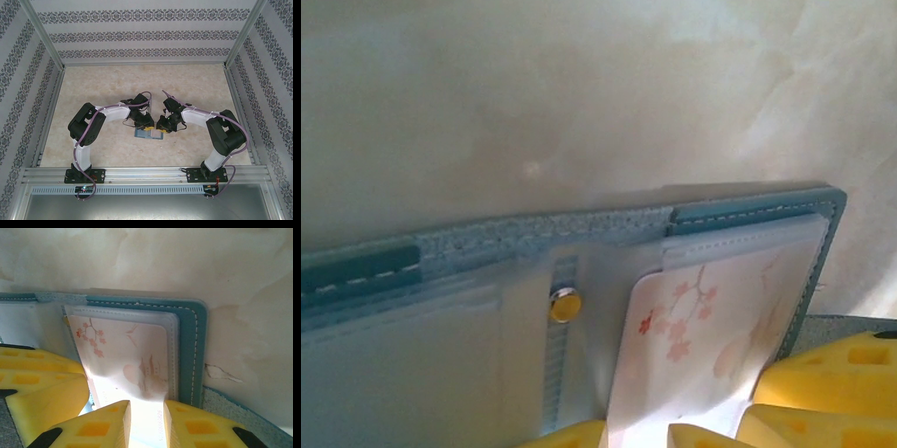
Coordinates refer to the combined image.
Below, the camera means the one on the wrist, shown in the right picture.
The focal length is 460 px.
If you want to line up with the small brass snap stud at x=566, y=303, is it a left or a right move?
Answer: left
